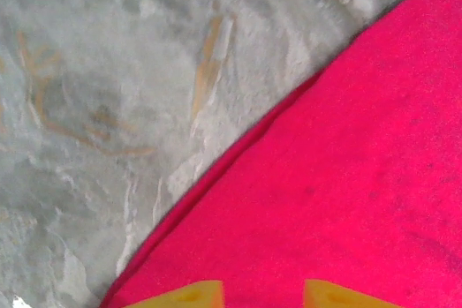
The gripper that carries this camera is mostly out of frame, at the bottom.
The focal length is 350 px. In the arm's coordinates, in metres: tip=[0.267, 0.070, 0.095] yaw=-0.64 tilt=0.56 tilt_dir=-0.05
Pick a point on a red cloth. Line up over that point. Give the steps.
Red cloth: pixel (383, 184)
Spot straight below the gripper: (184, 221)
Gap right in the picture ≈ 0.125 m
Gap up in the picture ≈ 0.007 m
Picture right, in the arm's axes = (cos(yaw), sin(yaw)) = (cos(-0.64), sin(-0.64)) = (0.802, -0.597)
Picture up, in the arm's axes = (-sin(yaw), cos(yaw)) = (0.597, 0.802)
Move = gap right × picture right + gap up × picture up = 0.125 × (0.802, -0.597) + 0.007 × (0.597, 0.802) = (0.104, -0.069) m
New position = tip + move = (0.267, 0.070) + (0.104, -0.069) = (0.371, 0.001) m
Length of the move = √(0.104² + (-0.069)²) = 0.125 m
Lined up already (within 0.02 m)? 0.125 ≥ 0.02, so no
